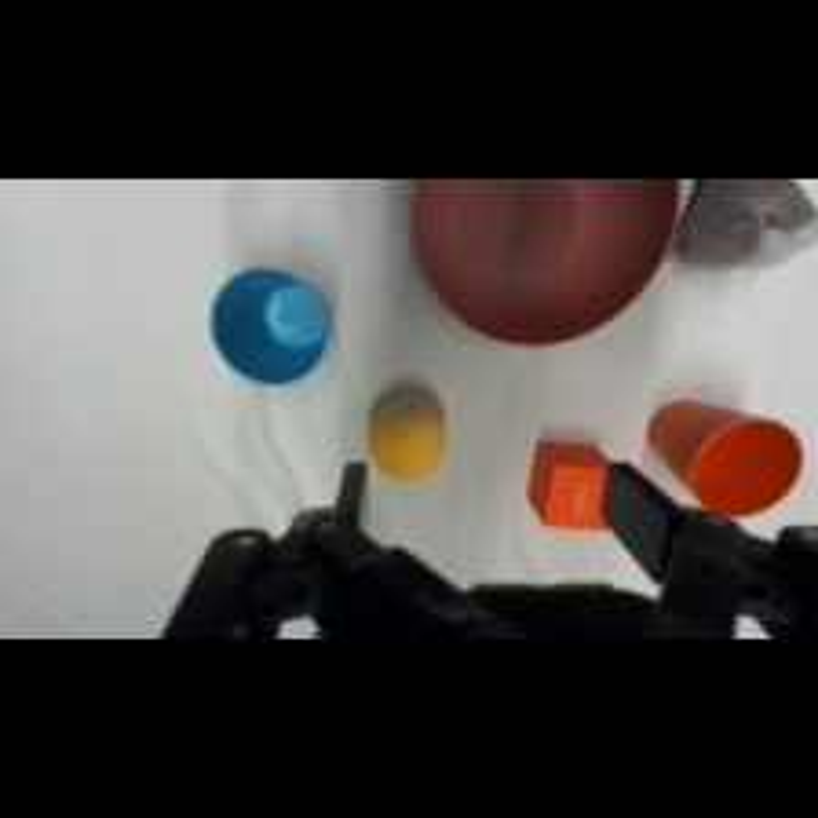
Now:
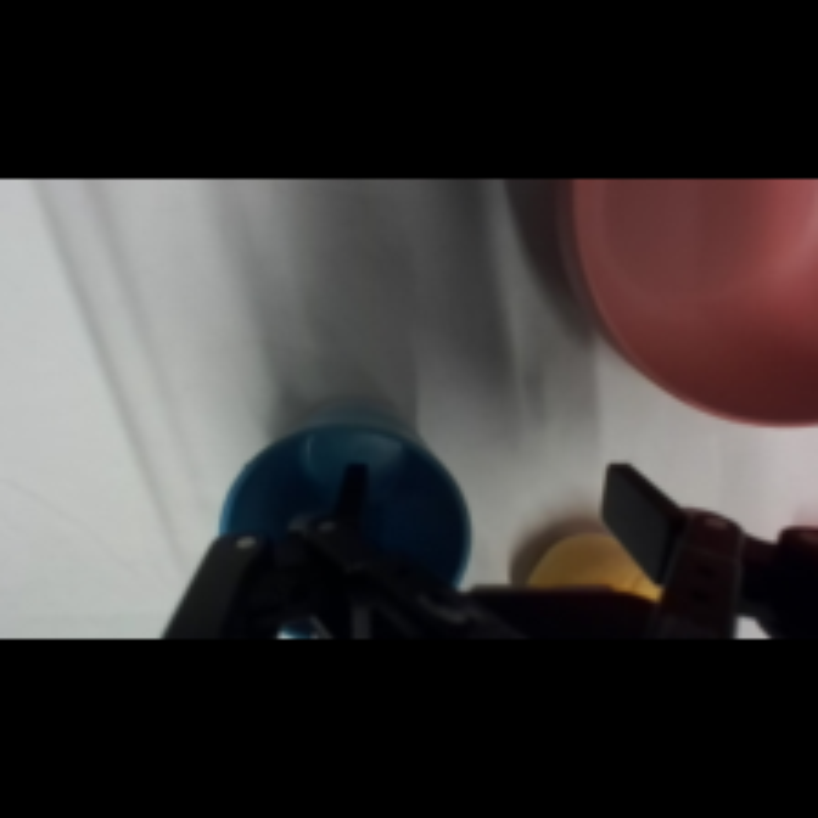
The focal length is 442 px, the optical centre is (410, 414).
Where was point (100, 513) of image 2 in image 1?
[145, 309]
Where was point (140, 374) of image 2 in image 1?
[191, 234]
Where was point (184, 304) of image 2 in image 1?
[226, 202]
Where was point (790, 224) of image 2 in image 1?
[560, 253]
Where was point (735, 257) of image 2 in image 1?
[528, 263]
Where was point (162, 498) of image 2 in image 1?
[183, 311]
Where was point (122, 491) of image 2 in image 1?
[161, 300]
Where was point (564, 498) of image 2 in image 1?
[411, 377]
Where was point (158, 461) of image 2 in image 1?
[187, 288]
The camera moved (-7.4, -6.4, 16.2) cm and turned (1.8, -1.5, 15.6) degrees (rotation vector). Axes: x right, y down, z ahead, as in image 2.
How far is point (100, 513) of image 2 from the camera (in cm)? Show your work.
Same point in image 1: (145, 309)
Lens distortion: small
Without the rotation = (145, 309) rotated by (-1.8, 1.5, -15.6) degrees = (145, 397)
Shift in y = 397 - 513 = -116 px
Pixels from centre = 397 - 414 = -17 px
Depth = (focal length · move down - pixels from centre · move ahead) / shift = (442 · (-6.4) - (-17) · 16.2) / (-116) = (-2828.8 - (-275.4)) / (-116) = -2553.4 / (-116) = 22.0 cm
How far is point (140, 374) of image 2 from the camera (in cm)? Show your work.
Same point in image 1: (191, 234)
Lens distortion: small
Without the rotation = (191, 234) rotated by (-1.8, 1.5, -15.6) degrees = (170, 314)
Shift in y = 314 - 374 = -60 px
Pixels from centre = 314 - 414 = -100 px
Depth = (focal length · move down - pixels from centre · move ahead) / shift = (442 · (-6.4) - (-100) · 16.2) / (-60) = (-2828.8 - (-1620)) / (-60) = -1208.8 / (-60) = 20.1 cm
